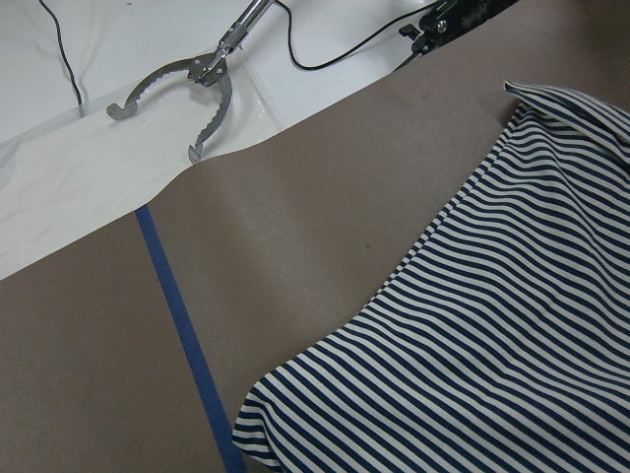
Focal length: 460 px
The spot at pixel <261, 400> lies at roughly 23 cm from the camera.
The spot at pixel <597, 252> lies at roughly 25 cm from the camera.
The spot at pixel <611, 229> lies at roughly 26 cm from the camera.
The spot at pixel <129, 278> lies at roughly 30 cm from the camera.
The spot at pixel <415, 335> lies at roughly 25 cm from the camera.
